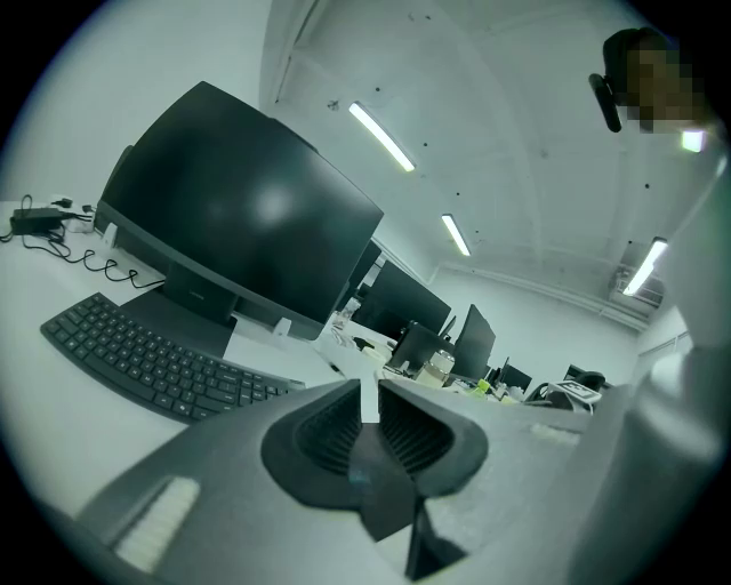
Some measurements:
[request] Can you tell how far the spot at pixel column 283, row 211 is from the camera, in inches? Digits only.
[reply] 10.8
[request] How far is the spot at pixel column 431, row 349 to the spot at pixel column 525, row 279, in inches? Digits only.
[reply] 126.9
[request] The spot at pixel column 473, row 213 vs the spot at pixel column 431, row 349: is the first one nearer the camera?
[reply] no
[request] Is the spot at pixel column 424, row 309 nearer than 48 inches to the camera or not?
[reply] yes
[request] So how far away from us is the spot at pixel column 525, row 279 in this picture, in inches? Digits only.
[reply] 101.3
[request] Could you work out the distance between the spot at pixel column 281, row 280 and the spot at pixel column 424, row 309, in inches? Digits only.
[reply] 32.5
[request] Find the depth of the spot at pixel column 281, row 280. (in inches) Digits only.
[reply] 11.6
